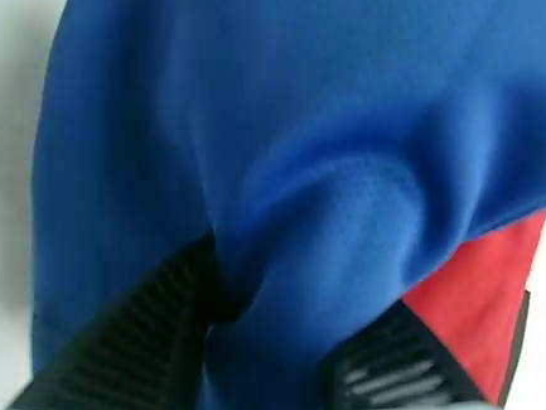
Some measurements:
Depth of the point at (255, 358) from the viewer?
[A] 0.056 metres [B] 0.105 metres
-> [B] 0.105 metres
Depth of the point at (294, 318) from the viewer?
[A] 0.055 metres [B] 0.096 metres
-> [B] 0.096 metres
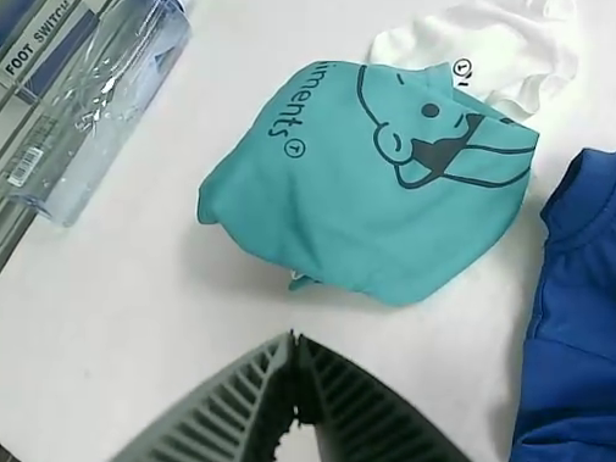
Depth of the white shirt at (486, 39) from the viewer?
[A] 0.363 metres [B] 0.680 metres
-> [A] 0.363 metres
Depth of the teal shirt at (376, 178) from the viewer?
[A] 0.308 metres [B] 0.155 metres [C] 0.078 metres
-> [A] 0.308 metres
